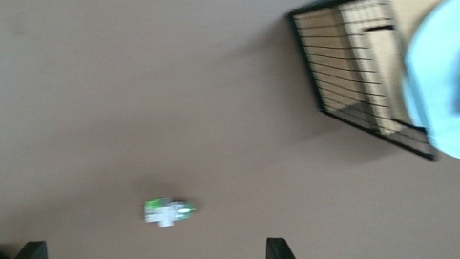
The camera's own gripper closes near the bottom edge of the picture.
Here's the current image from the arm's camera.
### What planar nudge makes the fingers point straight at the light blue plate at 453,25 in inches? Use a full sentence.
To aim the arm at the light blue plate at 453,25, jog it 11.4 in to the right and 5.0 in up.

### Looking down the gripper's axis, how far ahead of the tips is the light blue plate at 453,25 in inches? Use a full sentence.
To be level with the light blue plate at 453,25, the gripper must still advance 8.8 in.

